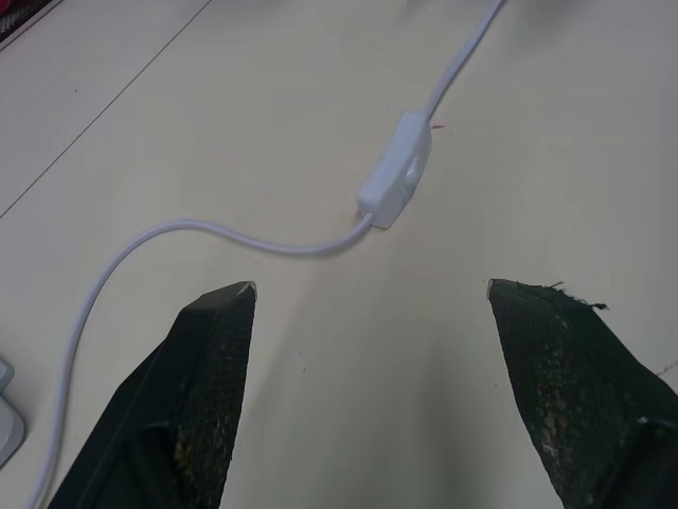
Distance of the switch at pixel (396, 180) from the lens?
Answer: approximately 18.9 cm
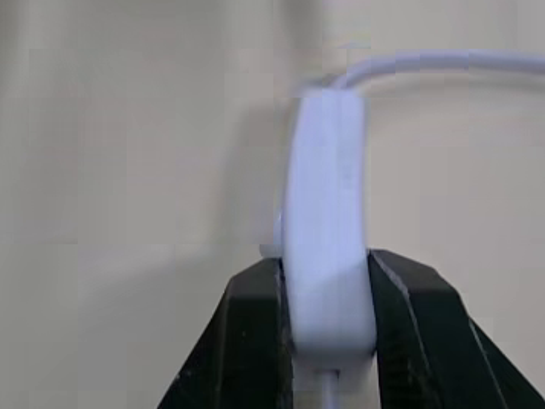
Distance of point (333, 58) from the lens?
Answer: approximately 16.7 cm
